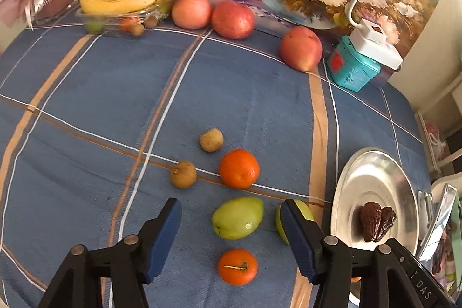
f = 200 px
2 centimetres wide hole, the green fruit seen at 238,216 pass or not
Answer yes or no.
no
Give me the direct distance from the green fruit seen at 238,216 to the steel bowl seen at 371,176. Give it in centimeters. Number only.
23.0
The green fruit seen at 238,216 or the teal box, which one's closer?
green fruit
